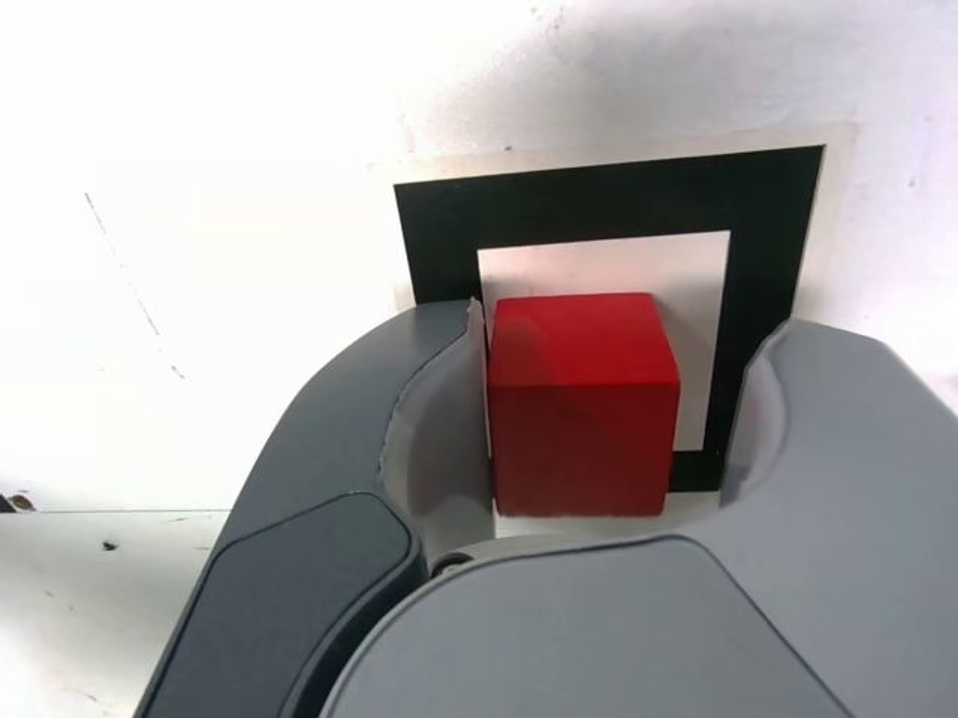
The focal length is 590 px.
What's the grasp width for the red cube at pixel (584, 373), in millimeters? About 39 millimeters.
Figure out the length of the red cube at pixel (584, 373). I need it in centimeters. About 5.4 centimeters.
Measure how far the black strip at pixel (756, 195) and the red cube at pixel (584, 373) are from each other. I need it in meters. About 0.060 meters.
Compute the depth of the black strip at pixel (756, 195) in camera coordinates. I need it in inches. About 5.3 inches.
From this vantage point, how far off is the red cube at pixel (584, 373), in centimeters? About 12.2 centimeters.
